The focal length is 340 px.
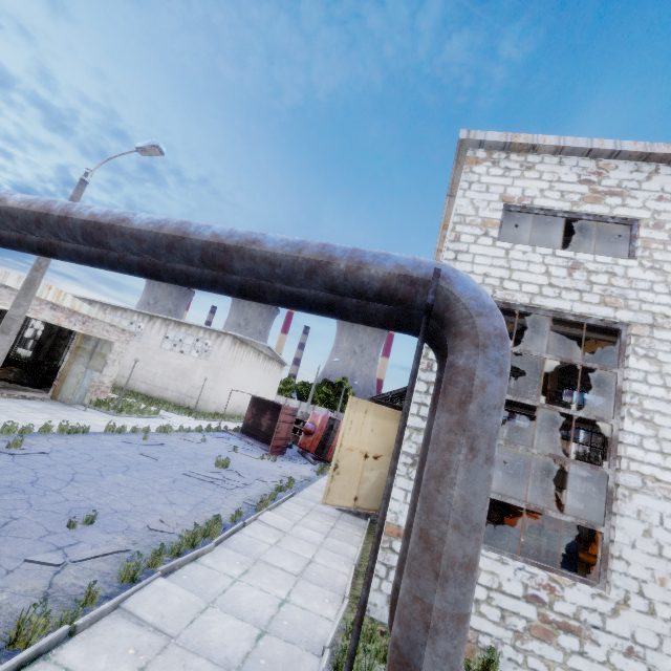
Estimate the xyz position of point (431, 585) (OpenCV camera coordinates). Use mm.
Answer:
(773, 2015, 2703)

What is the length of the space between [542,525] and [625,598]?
11.4m

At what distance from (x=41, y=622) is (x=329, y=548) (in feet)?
21.8

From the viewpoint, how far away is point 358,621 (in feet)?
9.57

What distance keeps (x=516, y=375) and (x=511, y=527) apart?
1080 cm

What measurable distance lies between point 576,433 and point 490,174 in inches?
1672

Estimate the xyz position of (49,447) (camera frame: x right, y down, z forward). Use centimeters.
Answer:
(-923, 361, 1084)

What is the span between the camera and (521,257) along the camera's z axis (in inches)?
308

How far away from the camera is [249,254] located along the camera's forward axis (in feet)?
12.7

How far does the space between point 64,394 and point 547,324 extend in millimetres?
22456

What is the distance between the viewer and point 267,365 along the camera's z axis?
42156mm

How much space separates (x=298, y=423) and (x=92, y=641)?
84.9 feet

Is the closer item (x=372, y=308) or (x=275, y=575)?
(x=372, y=308)

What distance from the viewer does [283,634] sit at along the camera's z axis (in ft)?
17.5

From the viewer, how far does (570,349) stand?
21281 mm

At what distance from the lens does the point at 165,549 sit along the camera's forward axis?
6207 mm

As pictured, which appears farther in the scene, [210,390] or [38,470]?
[210,390]

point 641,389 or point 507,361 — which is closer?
point 507,361

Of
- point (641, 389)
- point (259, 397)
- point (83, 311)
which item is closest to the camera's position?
point (641, 389)

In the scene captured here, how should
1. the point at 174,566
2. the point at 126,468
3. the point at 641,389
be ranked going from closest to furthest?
the point at 174,566
the point at 641,389
the point at 126,468

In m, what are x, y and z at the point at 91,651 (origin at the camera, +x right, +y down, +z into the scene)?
(-2.98, 3.86, 4.10)

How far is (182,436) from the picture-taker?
1864 centimetres

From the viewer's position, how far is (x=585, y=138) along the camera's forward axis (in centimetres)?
809
